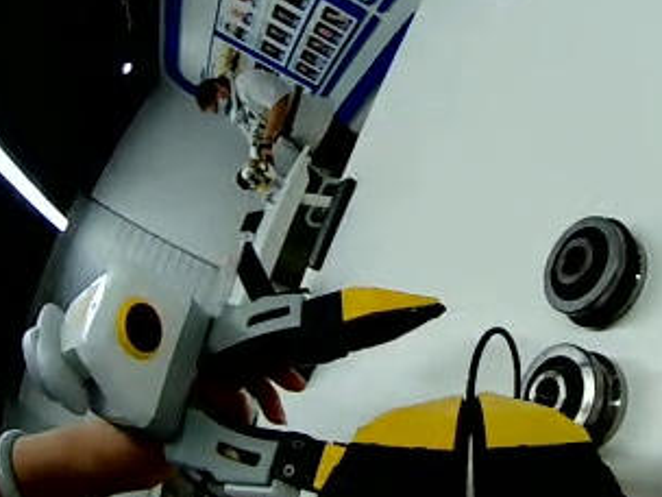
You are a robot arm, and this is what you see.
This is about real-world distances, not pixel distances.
Question: dist the point at (595,210) to the point at (316,27)?
Answer: 3270 mm

Question: Okay, the point at (210,291) versus the point at (630,476): which one's closer to the camera?
Answer: The point at (630,476)

Question: Distance of the point at (316,27) from the lens?
Answer: 3058 mm

Question: farther from camera: the point at (140,245) than the point at (340,269)? (yes/no)
Answer: Yes

Question: Which one is closer up, the point at (519,27) or the point at (595,210)?
Answer: The point at (595,210)

Question: Any idea how far the point at (140,245) is from the point at (519,27)?
Answer: 4697 mm

